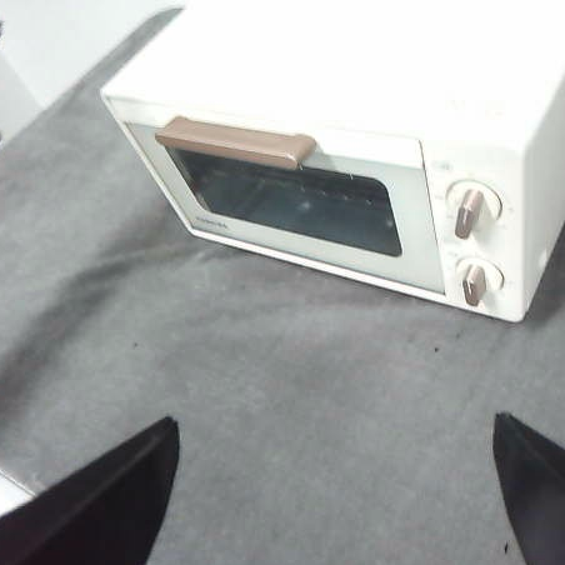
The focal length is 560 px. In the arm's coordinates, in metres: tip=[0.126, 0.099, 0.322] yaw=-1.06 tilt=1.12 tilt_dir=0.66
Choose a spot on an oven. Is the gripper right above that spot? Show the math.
Oven: pixel (363, 100)
Spot straight below the gripper: below the image
Error right in the image ≈ -0.007 m
Error up in the image ≈ 0.290 m
Image right, in the arm's axes = (cos(yaw), sin(yaw)) = (cos(-1.06), sin(-1.06)) = (0.489, -0.872)
Image up, in the arm's axes = (-sin(yaw), cos(yaw)) = (0.872, 0.489)
Move = error right × image right + error up × image up = -0.007 × (0.489, -0.872) + 0.290 × (0.872, 0.489) = (0.249, 0.148) m
Goal = tip + move = (0.126, 0.099) + (0.249, 0.148) = (0.375, 0.247) m
Length of the move = √(0.249² + 0.148²) = 0.290 m
Lined up (within 0.02 m)? 0.290 ≥ 0.02, so no
